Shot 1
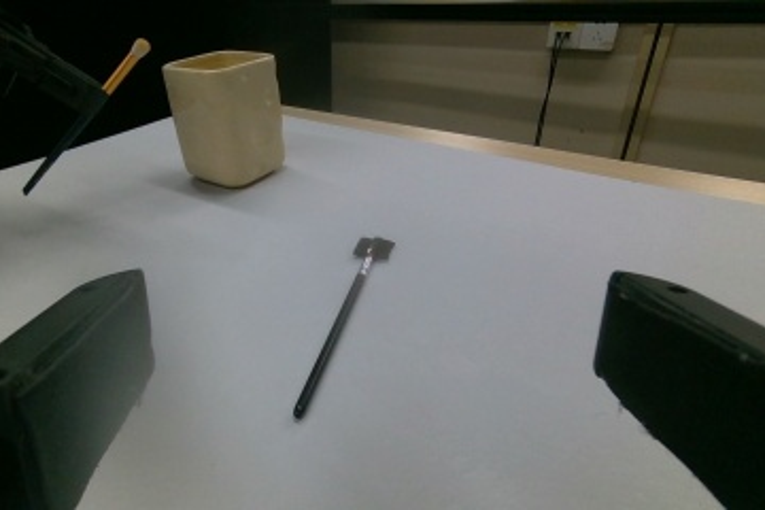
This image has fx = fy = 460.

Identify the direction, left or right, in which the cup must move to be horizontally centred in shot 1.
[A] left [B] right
[B] right
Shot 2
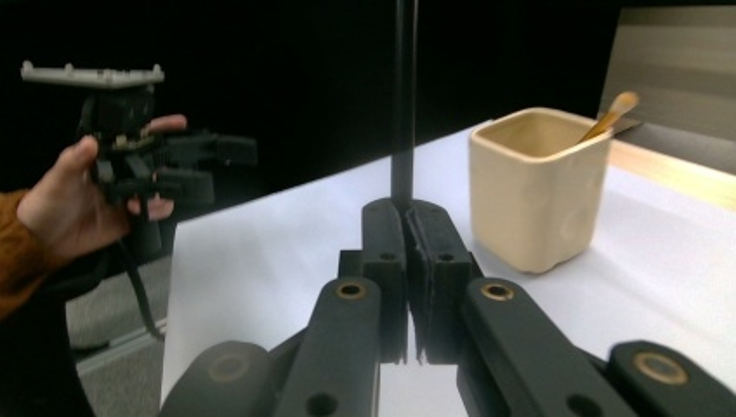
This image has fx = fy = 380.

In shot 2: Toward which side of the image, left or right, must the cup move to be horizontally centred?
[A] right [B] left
[B] left
